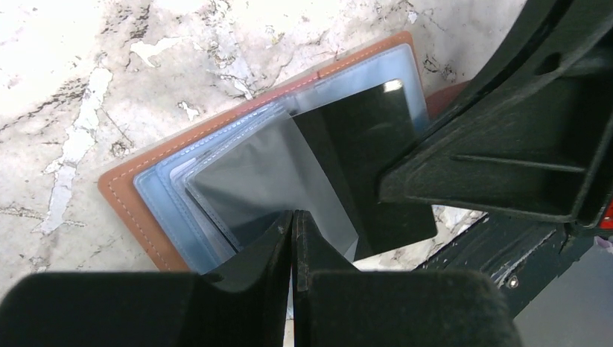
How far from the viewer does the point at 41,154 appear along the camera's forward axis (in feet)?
0.369

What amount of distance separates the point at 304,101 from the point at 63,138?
94mm

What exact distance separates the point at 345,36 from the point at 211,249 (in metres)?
0.117

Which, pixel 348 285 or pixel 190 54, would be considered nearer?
pixel 348 285

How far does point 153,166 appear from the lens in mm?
127

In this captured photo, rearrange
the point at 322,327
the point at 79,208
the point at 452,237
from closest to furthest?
the point at 322,327, the point at 79,208, the point at 452,237

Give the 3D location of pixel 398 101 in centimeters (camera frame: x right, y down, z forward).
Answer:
(4.0, -3.2, 14.2)

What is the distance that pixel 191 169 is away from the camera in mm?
132

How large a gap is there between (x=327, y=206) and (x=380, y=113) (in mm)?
51

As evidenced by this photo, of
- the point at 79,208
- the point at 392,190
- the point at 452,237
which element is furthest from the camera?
the point at 452,237

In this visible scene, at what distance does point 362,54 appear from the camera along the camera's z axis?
0.162 meters

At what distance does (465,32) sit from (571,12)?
0.282 ft

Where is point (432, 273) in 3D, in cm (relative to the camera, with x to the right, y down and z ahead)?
(1.3, 1.1, 3.4)

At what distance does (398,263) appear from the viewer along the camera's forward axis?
0.683 ft

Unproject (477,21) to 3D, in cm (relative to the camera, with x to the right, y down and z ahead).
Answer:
(10.4, -9.3, 19.5)

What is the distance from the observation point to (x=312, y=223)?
0.124 meters

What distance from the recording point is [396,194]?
0.146 metres

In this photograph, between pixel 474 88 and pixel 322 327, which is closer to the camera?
pixel 322 327

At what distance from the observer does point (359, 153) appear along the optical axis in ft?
0.491

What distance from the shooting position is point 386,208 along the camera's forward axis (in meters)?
0.161

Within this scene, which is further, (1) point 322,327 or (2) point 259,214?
(2) point 259,214

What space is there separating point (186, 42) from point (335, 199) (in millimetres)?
93

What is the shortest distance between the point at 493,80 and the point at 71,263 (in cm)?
18.5
